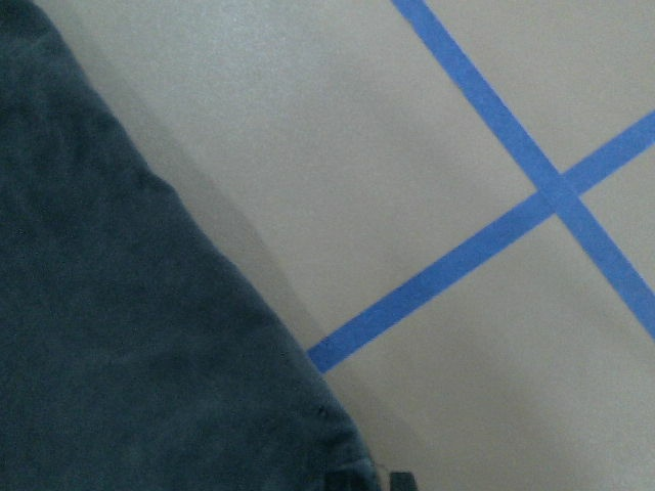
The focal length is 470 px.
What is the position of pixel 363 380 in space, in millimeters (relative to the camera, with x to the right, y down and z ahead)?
(12, 48, 167)

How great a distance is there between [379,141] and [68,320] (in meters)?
0.13

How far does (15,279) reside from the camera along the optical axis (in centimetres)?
17.5

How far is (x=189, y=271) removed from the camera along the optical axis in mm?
170

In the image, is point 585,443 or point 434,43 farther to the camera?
point 434,43

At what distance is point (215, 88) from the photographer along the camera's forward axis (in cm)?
18.6

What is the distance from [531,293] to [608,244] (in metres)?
0.03

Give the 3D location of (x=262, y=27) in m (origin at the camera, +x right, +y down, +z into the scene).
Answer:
(-0.026, -0.087, 0.189)

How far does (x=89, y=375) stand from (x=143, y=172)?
3.00 inches

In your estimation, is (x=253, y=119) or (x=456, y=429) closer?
(x=456, y=429)

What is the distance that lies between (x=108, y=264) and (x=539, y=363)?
0.517 feet

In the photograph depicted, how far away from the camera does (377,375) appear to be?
16.6cm

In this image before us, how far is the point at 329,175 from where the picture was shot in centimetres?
17.8

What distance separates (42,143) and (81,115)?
0.061ft

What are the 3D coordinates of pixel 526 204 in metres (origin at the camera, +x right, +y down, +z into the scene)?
(0.072, -0.014, 0.172)

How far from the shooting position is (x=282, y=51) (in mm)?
187

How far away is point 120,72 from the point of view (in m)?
0.19

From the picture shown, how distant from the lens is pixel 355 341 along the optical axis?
16.9 centimetres

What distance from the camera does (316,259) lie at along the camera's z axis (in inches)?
6.84

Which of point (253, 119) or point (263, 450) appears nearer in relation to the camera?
point (263, 450)

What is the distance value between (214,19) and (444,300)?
143mm
